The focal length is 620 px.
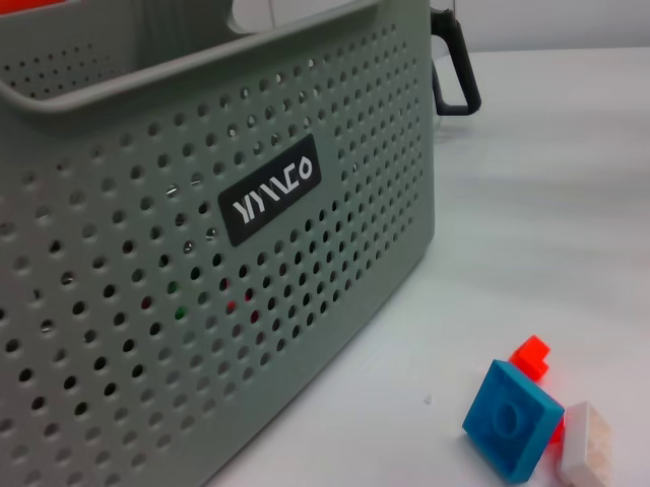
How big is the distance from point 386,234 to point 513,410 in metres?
0.117

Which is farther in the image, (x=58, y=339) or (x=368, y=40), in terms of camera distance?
(x=368, y=40)

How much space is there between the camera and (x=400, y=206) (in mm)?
330

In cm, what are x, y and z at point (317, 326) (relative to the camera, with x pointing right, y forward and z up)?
(-0.1, 27.6, -3.5)

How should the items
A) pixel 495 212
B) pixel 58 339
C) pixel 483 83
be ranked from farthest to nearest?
pixel 483 83 → pixel 495 212 → pixel 58 339

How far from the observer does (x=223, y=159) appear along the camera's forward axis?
8.43 inches

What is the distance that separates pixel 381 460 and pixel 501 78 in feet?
1.944

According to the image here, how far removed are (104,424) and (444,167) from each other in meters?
0.375

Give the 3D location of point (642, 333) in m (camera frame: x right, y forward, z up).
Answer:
(0.150, 0.289, -0.040)

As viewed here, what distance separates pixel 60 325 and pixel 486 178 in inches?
14.44

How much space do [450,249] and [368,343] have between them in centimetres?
10.4

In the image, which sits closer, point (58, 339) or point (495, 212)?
point (58, 339)

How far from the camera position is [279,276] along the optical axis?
9.78 inches

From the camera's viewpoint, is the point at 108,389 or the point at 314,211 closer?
the point at 108,389

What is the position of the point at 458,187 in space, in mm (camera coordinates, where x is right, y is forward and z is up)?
(106, 470, 46)

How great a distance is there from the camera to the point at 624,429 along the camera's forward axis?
242 millimetres

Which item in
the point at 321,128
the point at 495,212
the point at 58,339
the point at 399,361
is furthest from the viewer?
the point at 495,212

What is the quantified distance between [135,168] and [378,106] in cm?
14.2

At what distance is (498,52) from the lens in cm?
86.1

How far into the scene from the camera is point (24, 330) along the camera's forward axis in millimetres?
171

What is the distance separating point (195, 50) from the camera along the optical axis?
0.466 m

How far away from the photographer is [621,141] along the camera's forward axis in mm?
497

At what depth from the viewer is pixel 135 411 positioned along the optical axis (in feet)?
0.671
